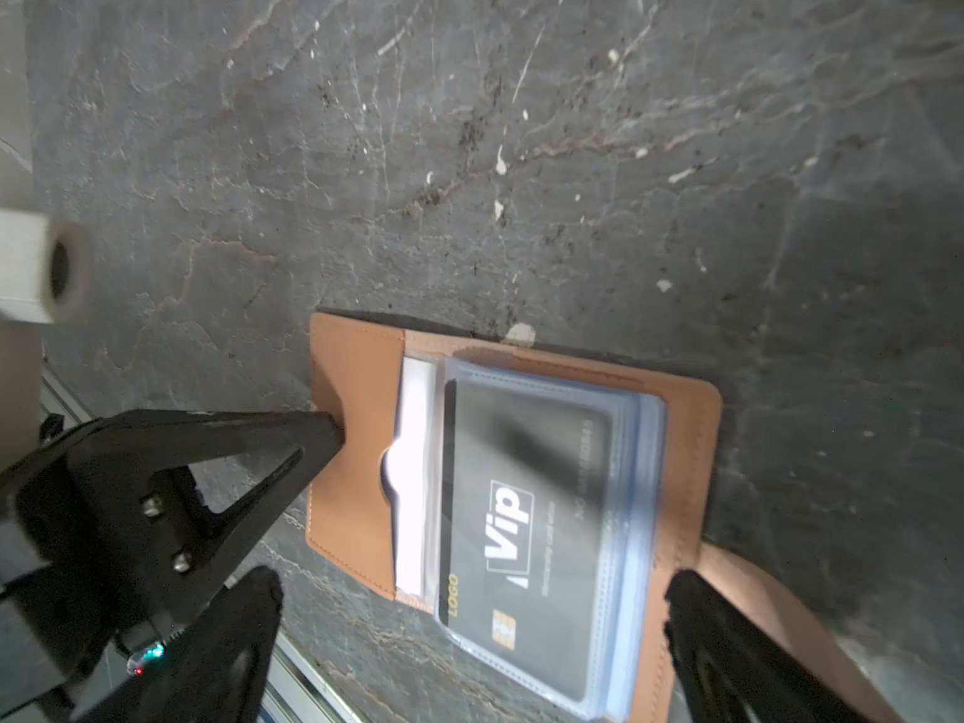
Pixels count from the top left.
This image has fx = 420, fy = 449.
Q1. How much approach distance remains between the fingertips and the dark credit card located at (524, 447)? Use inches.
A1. About 1.5 inches.

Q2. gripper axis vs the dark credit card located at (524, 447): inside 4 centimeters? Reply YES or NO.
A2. YES.

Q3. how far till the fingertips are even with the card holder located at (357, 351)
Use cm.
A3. About 9.3 centimeters.

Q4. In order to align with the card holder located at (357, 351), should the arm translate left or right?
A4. Left.

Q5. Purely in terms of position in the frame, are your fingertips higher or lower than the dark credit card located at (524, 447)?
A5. Lower.

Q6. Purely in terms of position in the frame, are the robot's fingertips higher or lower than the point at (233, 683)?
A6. Higher.

